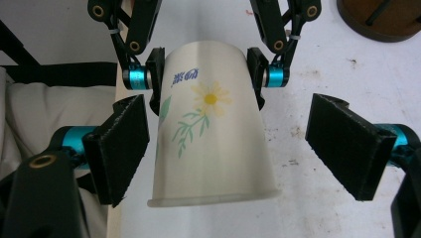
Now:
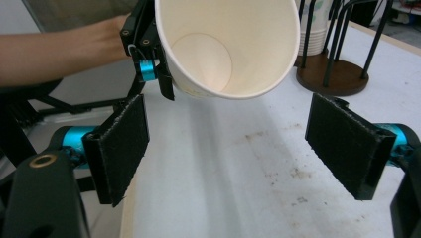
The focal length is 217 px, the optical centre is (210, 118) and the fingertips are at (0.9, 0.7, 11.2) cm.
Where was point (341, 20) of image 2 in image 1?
out of view
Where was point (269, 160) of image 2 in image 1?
[273, 111]
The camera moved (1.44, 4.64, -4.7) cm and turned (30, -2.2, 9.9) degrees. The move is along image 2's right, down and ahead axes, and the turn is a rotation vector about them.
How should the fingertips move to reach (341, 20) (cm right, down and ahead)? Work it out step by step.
Same point in image 1: out of view, so can't triangulate
Depth by eye ≈ 27.4 cm
Right of the camera ≈ 16.7 cm
Down from the camera ≈ -12.6 cm
Offset = (right, down, depth) - fingertips = (16.7, -12.6, 27.4) - (0.9, 0.7, 11.2) = (15.8, -13.3, 16.2) cm
Is that point where the fingertips would close? no
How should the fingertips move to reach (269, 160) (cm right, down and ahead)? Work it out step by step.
Same point in image 1: (273, 111)
Lens distortion: small
Corrected for the turn = (273, 111) rotated by (-30, 2.2, -9.9) degrees = (299, 220)
Parallax in y = 220 - 160 = 60 px
Pixels from centre = 220 - 118 = 102 px
Depth = (focal length · move down - pixels from centre · move ahead) / parallax = (217 · 4.64 - 102 · (-4.7)) / 60 = (1006.88 - (-479.4)) / 60 = 1486.28 / 60 = 24.8 cm
Right of the camera = (x - centre x) · depth / focal length = (269 - 210) · 24.8 / 217 = 6.7 cm
Down from the camera = (y - centre y) · depth / focal length = (160 - 118) · 24.8 / 217 = 4.8 cm
Offset = (right, down, depth) - fingertips = (6.7, 4.8, 24.8) - (0.9, 0.7, 11.2) = (5.8, 4.1, 13.6) cm
Is that point where the fingertips would close? no
